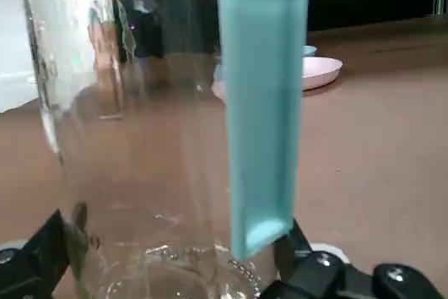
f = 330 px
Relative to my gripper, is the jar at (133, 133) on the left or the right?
Left
